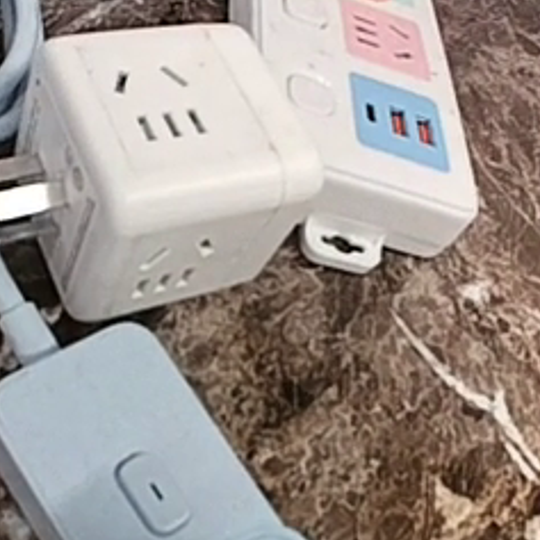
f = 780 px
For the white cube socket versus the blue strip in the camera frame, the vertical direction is up.
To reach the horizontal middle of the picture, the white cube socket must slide right.
